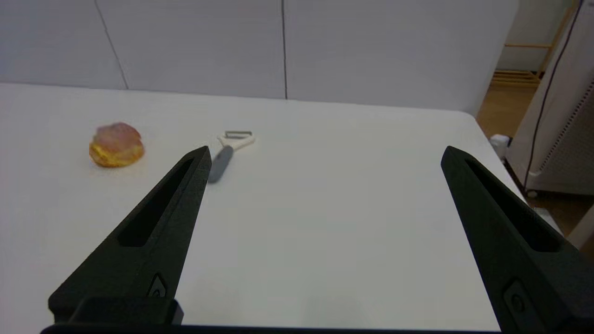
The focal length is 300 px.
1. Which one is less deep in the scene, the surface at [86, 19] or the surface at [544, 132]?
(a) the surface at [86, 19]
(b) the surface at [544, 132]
a
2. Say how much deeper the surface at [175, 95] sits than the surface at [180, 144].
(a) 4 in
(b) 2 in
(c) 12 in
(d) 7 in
d
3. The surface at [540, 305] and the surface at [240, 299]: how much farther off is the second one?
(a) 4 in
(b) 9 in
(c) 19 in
b
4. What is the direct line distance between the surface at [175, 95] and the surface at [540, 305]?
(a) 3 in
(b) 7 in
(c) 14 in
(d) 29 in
d
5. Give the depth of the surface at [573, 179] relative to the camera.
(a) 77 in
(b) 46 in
b
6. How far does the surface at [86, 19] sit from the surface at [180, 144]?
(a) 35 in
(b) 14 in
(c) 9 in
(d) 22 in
b
